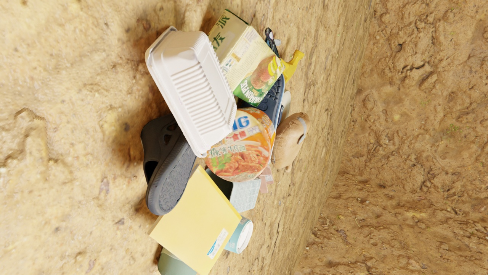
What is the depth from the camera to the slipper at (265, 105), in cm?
85.0
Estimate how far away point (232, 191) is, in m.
0.751
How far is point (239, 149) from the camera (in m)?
0.683
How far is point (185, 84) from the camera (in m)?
0.484
